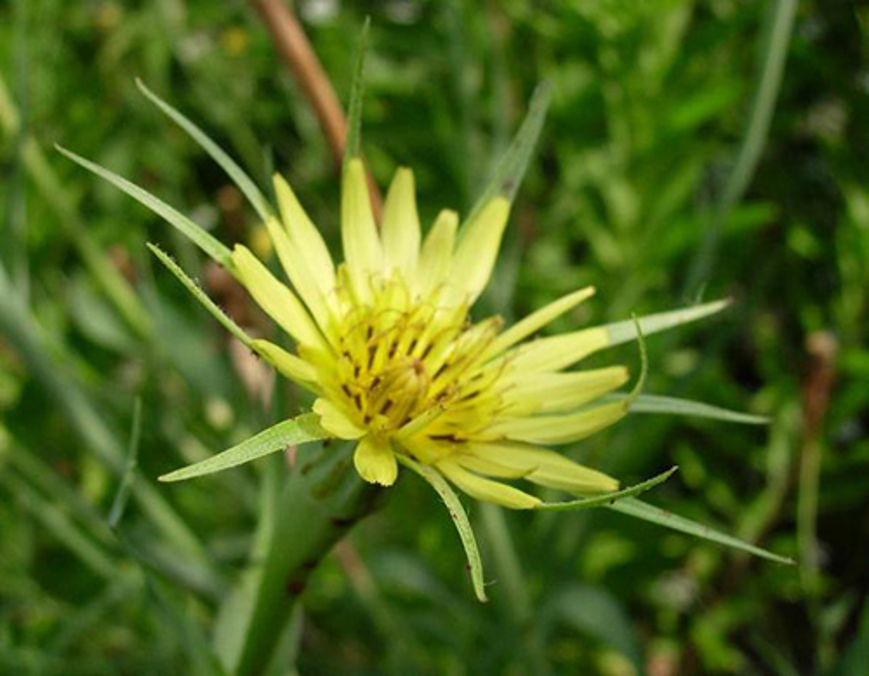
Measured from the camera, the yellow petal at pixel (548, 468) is 0.168 meters away.
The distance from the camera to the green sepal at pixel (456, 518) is 0.146 meters.
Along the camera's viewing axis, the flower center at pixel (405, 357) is 0.177 meters out.
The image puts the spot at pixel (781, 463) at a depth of 0.259 meters.
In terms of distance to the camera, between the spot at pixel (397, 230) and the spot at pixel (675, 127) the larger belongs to the spot at pixel (675, 127).
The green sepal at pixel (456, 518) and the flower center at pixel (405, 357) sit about 0.034 meters from each other.
